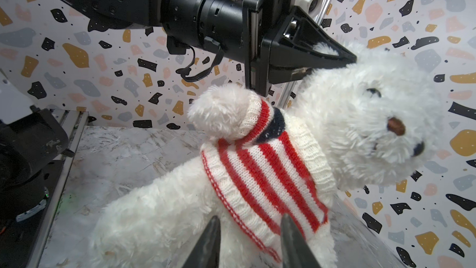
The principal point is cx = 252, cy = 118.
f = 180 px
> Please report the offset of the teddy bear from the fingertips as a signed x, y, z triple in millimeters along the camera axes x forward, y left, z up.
(34, -77, 42)
